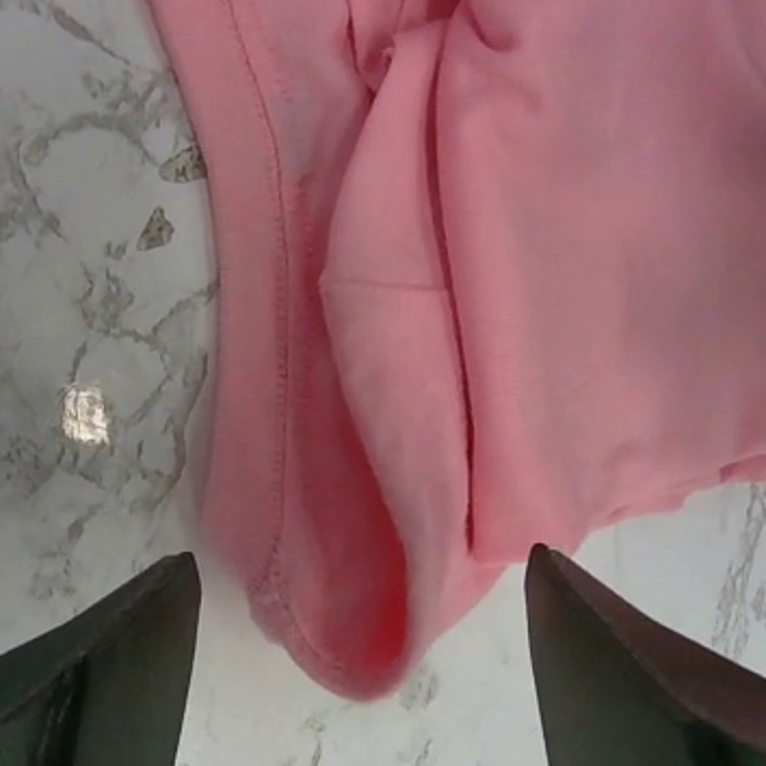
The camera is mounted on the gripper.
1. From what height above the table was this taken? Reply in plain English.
The camera is at 6.2 inches.
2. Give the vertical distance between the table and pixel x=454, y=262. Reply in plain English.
It's 0.8 inches up.
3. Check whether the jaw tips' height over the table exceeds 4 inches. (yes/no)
No.
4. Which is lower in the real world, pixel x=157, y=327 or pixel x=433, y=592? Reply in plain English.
Pixel x=157, y=327 is lower.
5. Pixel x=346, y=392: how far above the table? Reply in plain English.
It's 0.6 inches up.
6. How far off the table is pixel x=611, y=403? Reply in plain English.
Its height is 0.8 inches.
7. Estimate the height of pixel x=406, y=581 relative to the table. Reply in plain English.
Its height is 0.8 inches.
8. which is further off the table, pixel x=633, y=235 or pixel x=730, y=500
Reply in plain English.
Pixel x=633, y=235 is higher.
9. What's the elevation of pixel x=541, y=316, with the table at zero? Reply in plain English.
Its height is 0.9 inches.
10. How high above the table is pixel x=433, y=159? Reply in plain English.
It's 0.7 inches up.
